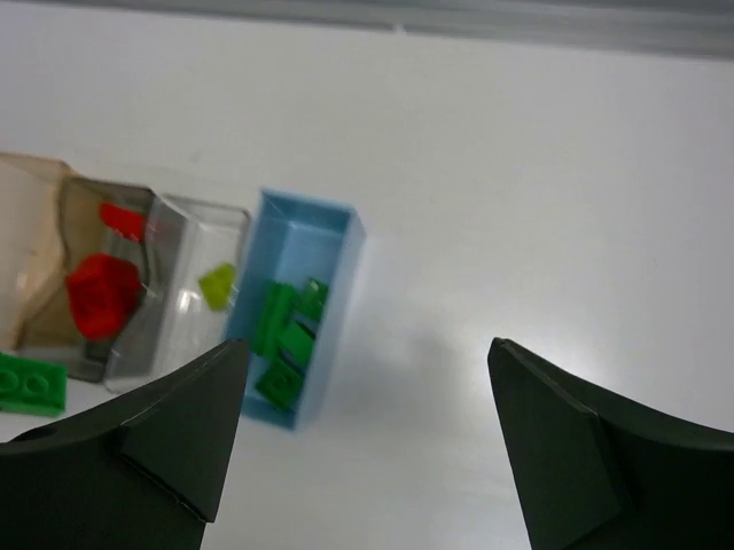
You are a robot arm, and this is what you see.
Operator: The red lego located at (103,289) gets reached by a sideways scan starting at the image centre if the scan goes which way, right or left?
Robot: left
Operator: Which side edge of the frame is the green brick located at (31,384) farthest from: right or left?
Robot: right
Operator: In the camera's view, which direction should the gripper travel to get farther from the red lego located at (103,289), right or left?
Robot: right
